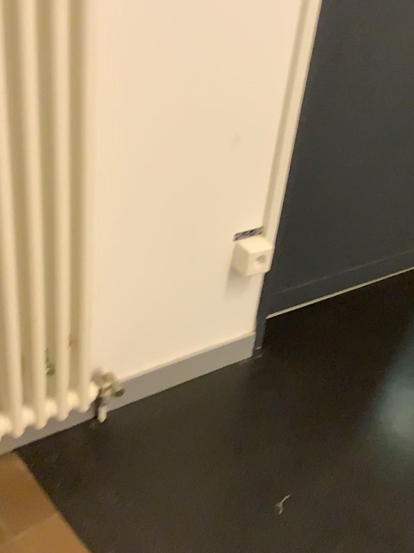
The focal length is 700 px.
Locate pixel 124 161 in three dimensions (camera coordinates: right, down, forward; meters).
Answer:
(-0.15, -0.21, 1.31)

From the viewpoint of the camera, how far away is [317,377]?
182 cm

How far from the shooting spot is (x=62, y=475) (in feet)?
4.85

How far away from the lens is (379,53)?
1.69 meters

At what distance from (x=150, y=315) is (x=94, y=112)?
538 mm

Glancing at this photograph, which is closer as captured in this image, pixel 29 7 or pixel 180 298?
pixel 29 7

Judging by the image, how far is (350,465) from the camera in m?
1.58

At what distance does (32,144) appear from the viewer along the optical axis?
3.61ft

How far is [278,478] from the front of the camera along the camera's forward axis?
153 centimetres

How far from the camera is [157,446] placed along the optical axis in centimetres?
157

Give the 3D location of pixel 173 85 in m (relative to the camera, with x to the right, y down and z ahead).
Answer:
(-0.06, -0.35, 1.28)

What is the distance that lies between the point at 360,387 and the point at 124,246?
0.76 m

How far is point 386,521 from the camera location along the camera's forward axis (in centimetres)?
146

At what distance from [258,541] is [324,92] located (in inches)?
39.9

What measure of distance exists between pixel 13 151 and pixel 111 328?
1.73 ft

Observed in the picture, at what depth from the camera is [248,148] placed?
57.8 inches

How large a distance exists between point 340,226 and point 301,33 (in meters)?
0.72

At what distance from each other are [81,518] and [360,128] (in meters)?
1.15

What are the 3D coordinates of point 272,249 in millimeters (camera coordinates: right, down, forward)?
(154, -64, 1659)
